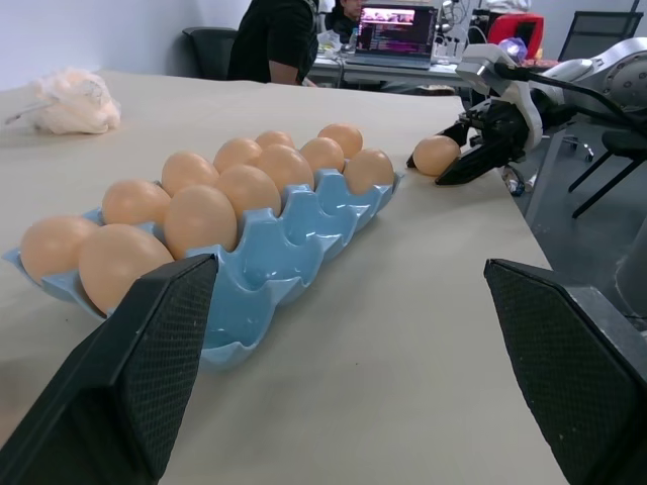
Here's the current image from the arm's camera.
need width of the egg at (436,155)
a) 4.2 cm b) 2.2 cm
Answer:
a)
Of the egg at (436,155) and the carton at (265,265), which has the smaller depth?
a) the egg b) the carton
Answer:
b)
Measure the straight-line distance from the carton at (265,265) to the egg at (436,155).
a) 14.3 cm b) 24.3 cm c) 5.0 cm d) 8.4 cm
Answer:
b)
